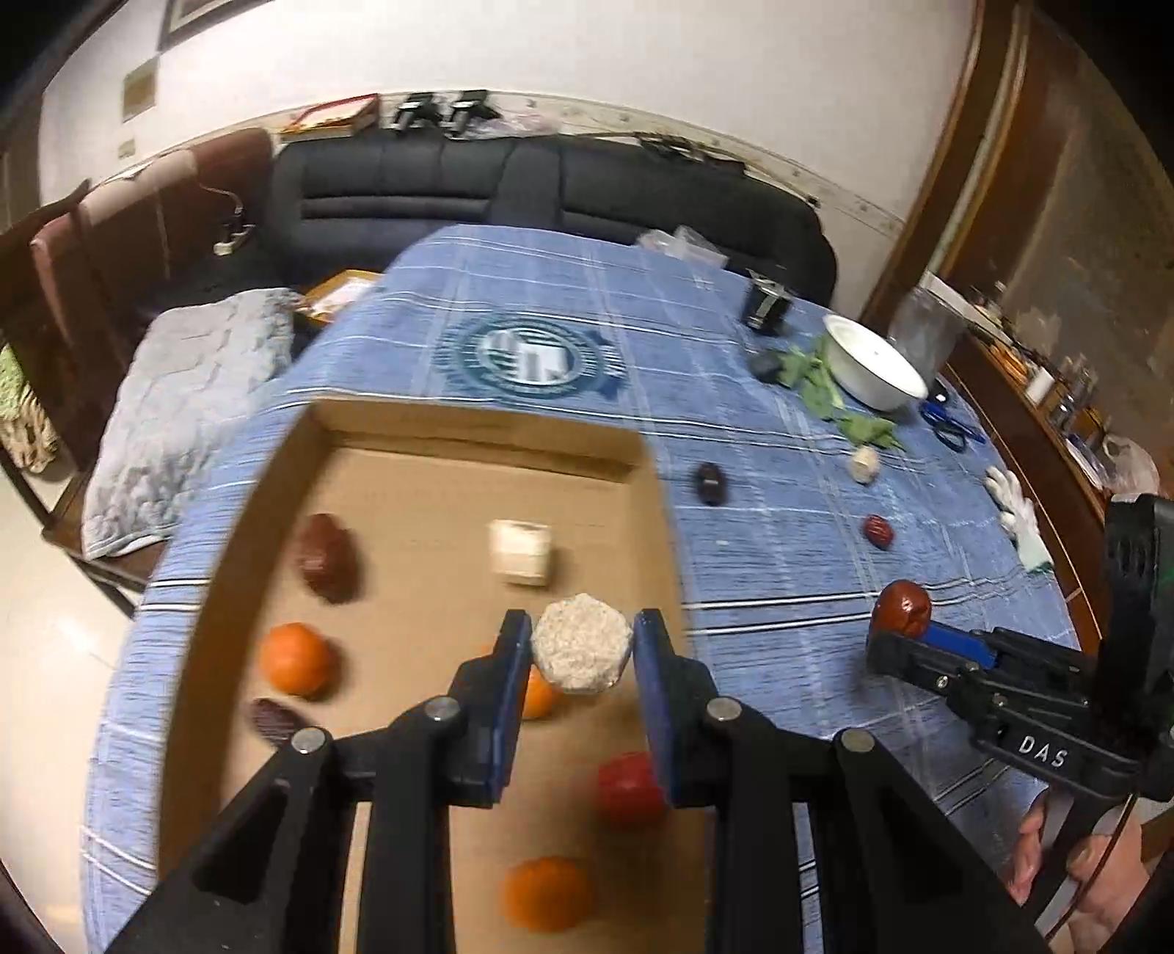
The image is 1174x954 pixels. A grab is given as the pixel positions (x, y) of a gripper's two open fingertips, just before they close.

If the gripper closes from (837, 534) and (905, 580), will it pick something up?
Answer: No

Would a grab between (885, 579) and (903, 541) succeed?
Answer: No

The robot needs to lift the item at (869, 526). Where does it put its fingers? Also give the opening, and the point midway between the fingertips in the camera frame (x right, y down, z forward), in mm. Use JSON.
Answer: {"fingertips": [[839, 512], [905, 556]], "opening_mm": 71, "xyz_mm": [224, 23, 291]}

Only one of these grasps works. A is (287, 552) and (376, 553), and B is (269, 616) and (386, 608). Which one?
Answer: A

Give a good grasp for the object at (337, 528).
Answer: [[285, 562], [373, 561]]

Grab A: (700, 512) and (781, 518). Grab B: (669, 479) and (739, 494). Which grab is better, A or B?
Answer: B

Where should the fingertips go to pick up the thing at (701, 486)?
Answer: [[676, 483], [733, 492]]

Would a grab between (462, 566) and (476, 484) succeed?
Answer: No

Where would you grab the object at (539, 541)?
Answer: [[468, 559], [564, 572]]

